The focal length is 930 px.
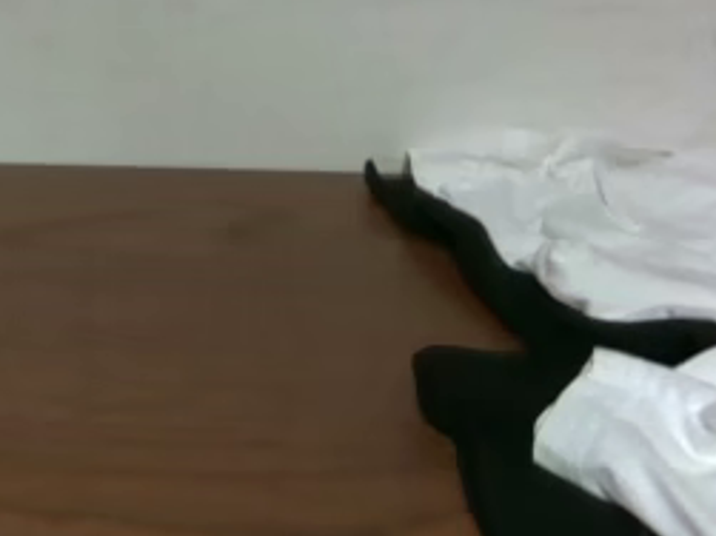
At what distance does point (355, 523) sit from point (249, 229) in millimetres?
241

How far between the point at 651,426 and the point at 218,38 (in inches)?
13.32

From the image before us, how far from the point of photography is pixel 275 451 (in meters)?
0.377

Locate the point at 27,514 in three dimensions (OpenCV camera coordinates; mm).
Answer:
(-122, 92, 325)

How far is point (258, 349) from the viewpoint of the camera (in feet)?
1.442

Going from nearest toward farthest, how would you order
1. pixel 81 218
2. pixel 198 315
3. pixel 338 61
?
pixel 198 315
pixel 81 218
pixel 338 61

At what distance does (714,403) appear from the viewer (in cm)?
38.5

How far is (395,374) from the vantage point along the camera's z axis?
0.436 metres

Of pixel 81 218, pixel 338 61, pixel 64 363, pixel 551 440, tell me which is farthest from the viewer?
pixel 338 61

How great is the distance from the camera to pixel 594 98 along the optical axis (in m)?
0.622

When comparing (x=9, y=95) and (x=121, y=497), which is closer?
(x=121, y=497)

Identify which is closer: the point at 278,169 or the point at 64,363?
the point at 64,363

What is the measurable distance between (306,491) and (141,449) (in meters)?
0.069

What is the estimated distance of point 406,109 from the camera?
611 mm

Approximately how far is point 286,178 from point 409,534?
1.048 ft

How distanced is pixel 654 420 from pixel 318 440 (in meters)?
0.125

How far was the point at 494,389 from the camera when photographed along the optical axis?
1.312ft

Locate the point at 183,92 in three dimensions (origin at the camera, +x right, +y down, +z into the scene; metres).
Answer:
(-0.111, -0.112, 0.585)

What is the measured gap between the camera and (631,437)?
37.3cm

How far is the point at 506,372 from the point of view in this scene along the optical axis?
0.409m

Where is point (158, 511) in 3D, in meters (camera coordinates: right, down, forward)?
(-0.074, 0.091, 0.337)

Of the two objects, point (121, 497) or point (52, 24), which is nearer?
point (121, 497)

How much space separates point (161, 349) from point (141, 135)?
0.703 feet
